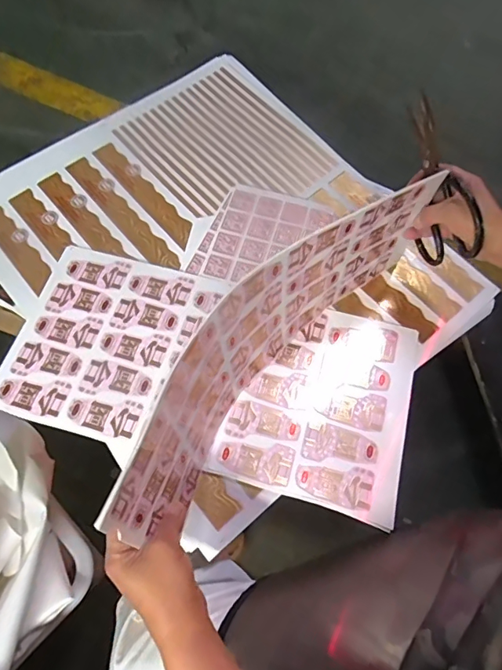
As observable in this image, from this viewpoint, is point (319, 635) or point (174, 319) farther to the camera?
point (174, 319)

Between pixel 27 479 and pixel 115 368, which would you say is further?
pixel 27 479

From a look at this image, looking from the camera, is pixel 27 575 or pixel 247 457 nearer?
pixel 247 457

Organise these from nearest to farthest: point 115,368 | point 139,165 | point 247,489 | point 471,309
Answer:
point 247,489 < point 115,368 < point 471,309 < point 139,165

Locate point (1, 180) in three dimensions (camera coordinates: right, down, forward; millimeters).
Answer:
(-380, -236, 702)

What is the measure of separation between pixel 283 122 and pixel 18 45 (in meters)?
1.484

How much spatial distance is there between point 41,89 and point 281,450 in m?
1.503

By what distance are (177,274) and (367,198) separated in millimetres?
308

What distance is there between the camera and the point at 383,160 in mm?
1590

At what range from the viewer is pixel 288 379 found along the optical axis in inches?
22.81

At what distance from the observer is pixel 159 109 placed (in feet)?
2.510

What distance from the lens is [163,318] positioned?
23.85 inches

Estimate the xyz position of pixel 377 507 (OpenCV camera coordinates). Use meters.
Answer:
(0.140, 0.192, 0.511)

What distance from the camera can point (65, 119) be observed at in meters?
1.424

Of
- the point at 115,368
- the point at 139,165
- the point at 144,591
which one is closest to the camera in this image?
the point at 144,591

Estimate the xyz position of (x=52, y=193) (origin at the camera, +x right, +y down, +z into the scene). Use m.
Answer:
(-0.298, -0.212, 0.690)

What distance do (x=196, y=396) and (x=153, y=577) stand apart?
157 millimetres

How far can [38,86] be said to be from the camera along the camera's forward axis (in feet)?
4.872

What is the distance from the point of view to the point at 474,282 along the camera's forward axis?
646 mm

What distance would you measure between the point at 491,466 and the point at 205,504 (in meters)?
0.778

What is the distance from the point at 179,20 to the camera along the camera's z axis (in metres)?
1.748

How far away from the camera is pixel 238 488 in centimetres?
52.0

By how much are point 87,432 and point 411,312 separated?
0.438 meters
